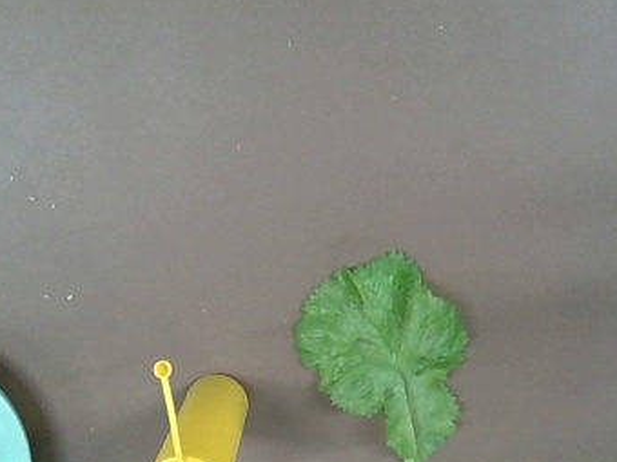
**Question:** what depth is the spot at pixel 352,356 at
A. 20.2 inches B. 40.2 inches
**Answer:** A.

**Question:** How far from the camera would you say the spot at pixel 465,278 is?
A. 20.2 inches B. 43.7 inches C. 9.4 inches
**Answer:** A.

**Question:** Work out how far the spot at pixel 318,109 is from the camera's viewpoint.
A. 19.6 inches B. 28.9 inches
**Answer:** A.

**Question:** Is the spot at pixel 19,174 less than 10 inches out from the lens?
A. No B. Yes
**Answer:** A.

**Question:** the depth at the spot at pixel 53,263?
A. 9.9 inches B. 2.3 inches C. 4.8 inches D. 20.4 inches
**Answer:** D.

**Question:** What depth does the camera see the spot at pixel 296,433 at?
A. 21.1 inches B. 33.0 inches
**Answer:** A.

**Question:** how far between the spot at pixel 296,433 and the spot at pixel 352,356
A. 1.9 inches B. 1.1 inches C. 3.2 inches
**Answer:** C.

